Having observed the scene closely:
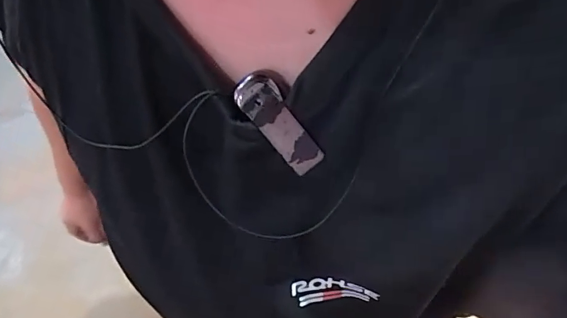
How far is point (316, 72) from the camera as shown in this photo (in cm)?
19.9

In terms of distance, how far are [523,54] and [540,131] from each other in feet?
0.11

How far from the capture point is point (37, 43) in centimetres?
26.6

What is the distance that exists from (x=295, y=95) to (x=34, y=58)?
0.18 m

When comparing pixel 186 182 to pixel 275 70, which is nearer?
pixel 275 70

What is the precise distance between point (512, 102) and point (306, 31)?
94mm

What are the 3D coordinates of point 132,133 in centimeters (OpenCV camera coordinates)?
(-9.1, -1.6, 25.8)

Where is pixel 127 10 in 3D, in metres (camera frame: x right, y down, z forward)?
(-0.082, -0.078, 0.226)

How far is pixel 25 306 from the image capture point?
1.43 m

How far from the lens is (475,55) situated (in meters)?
0.17

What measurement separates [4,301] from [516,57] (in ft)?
5.52

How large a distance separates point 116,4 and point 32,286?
1.54m

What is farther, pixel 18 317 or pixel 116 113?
pixel 18 317

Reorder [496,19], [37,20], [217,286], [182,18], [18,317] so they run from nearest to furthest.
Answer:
1. [496,19]
2. [182,18]
3. [37,20]
4. [217,286]
5. [18,317]

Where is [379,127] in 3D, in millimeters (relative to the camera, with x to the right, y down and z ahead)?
(45, -15, 203)

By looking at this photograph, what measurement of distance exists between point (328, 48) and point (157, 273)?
0.775 ft

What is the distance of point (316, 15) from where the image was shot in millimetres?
193

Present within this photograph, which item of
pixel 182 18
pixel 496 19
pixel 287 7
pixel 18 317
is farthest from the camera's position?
pixel 18 317

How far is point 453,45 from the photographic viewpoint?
17.6cm

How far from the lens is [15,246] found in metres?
1.50

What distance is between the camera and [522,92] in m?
0.18

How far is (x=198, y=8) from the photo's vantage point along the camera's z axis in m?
0.21
